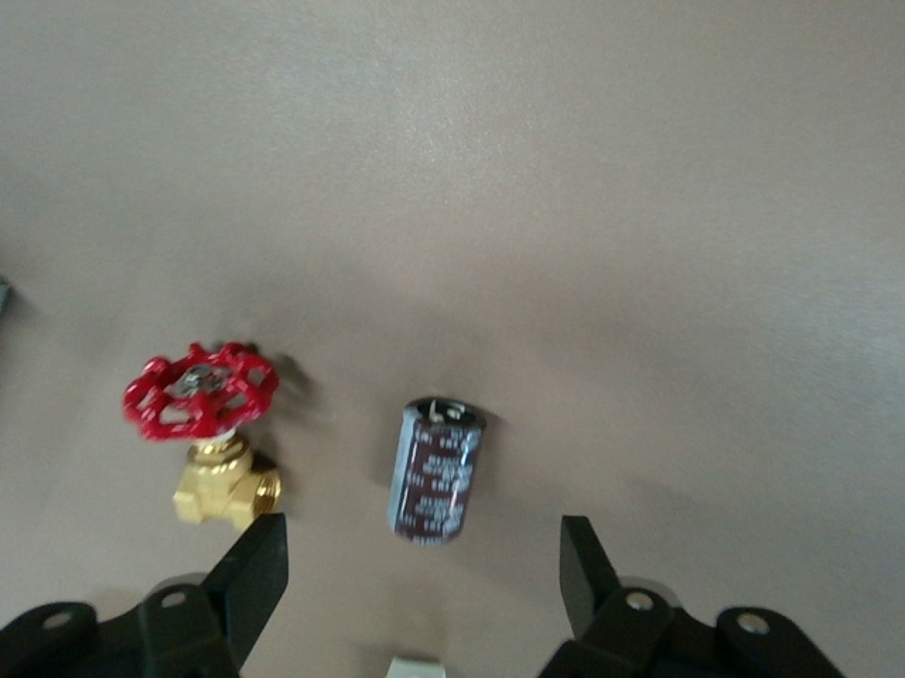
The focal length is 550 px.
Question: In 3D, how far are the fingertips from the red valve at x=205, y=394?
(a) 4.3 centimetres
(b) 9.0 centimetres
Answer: b

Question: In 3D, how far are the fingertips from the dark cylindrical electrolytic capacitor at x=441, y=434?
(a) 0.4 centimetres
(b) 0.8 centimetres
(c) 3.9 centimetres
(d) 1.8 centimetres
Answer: c

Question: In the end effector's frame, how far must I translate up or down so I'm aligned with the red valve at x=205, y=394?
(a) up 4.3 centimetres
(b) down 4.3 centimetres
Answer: a

